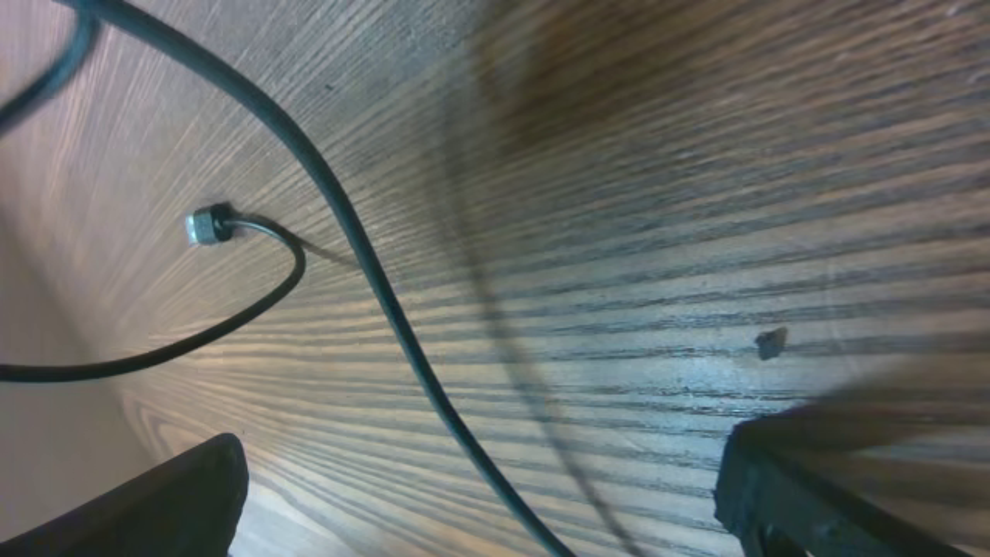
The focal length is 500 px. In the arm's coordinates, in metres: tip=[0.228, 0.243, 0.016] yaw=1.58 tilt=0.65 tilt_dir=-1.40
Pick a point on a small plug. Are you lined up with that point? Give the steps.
Small plug: pixel (208, 229)
Going straight down, the gripper lands at: (568, 377)
Error right in the picture ≈ -0.162 m
Error up in the picture ≈ -0.008 m, after correcting for the viewing angle (in raw pixels, the point is above the landing spot)
Picture right, in the arm's axes = (cos(yaw), sin(yaw)) = (cos(1.58), sin(1.58)) = (-0.009, 1.000)
Picture up, in the arm's axes = (-sin(yaw), cos(yaw)) = (-1.000, -0.009)
Move = error right × picture right + error up × picture up = -0.162 × (-0.009, 1.000) + (-0.008) × (-1.000, -0.009) = (0.009, -0.162) m
Goal = tip + move = (0.228, 0.243) + (0.009, -0.162) = (0.237, 0.081) m
Distance to move = √(0.009² + (-0.162)²) = 0.162 m
Lined up (within 0.02 m)? 0.162 ≥ 0.02, so no
